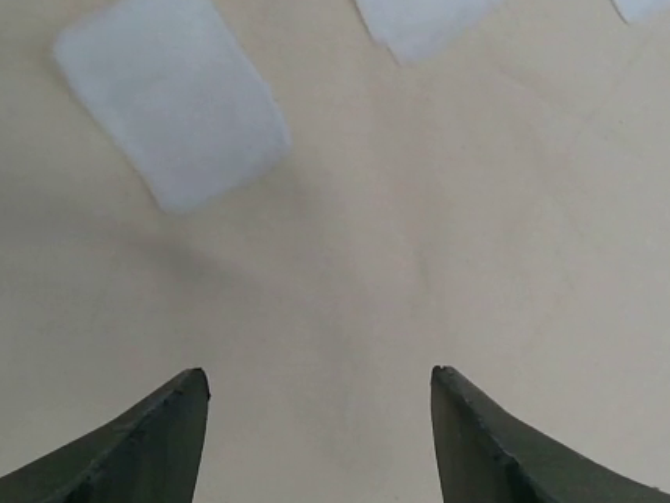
Question: Depth to the spot at pixel (606, 241), please.
Answer: Somewhere near 26.2 centimeters.

Question: Where along the depth axis is the spot at pixel (555, 128), counting from the camera?
Answer: Roughly 24.2 centimeters from the viewpoint.

Question: How distant is the spot at pixel (570, 330) from the spot at pixel (606, 241)?
Answer: They're about 4.2 centimeters apart.

Question: Find the depth of the spot at pixel (174, 30).
Answer: Roughly 19.3 centimeters from the viewpoint.

Question: The spot at pixel (570, 330) is how far from the camera?
Answer: It's about 26.7 centimeters away.

Question: Estimate how far the spot at pixel (174, 30) lies from the spot at pixel (299, 38) in the physical scene.
Answer: It comes to 4.0 centimeters.

